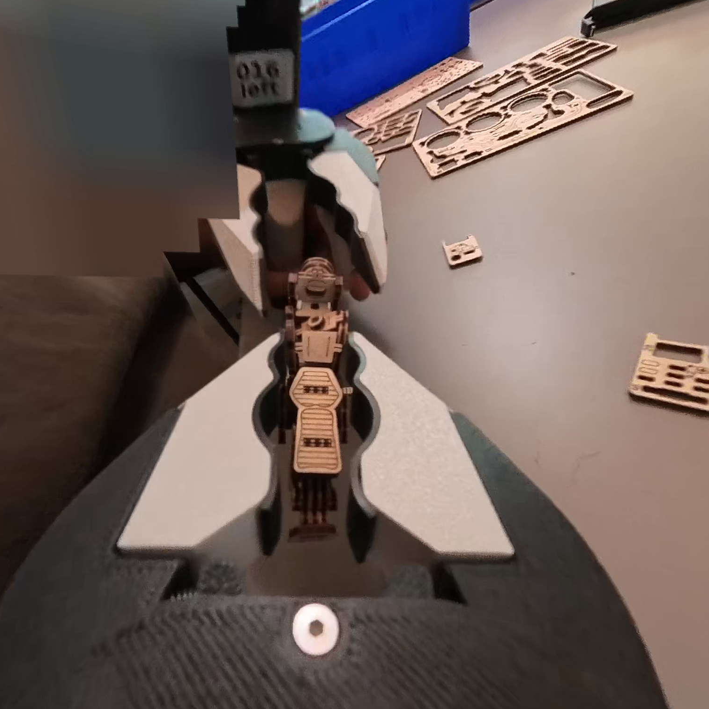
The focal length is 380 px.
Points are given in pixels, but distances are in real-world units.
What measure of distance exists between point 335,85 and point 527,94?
29.2 centimetres

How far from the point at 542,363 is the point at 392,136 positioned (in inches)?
14.56

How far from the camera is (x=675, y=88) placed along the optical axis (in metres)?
0.33

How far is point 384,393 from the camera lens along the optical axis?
0.331 feet

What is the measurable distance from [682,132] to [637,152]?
2.9 cm

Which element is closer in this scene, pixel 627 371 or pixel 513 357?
pixel 627 371

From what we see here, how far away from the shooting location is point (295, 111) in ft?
0.78

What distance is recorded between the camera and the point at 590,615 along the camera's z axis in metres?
0.06

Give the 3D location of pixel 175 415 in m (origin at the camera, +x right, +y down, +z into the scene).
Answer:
(-0.044, 0.015, 0.087)

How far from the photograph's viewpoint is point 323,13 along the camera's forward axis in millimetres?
654

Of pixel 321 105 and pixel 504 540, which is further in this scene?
pixel 321 105

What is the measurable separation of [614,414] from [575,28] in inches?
20.98

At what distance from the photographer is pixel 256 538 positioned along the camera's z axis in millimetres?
68

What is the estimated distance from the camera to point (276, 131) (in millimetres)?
219

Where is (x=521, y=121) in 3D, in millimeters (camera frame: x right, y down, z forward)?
(151, -214, 377)

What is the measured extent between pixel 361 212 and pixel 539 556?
0.15 metres

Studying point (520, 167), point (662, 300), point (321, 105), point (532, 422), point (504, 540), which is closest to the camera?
point (504, 540)

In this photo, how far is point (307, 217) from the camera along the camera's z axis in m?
0.24

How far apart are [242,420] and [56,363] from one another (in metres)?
0.15

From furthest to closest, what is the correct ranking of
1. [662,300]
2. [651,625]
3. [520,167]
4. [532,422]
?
[520,167] > [662,300] > [532,422] > [651,625]

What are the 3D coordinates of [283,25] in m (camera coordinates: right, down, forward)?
(-0.039, -0.169, 0.199)

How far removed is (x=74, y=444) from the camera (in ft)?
0.54

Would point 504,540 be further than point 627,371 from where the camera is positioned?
No
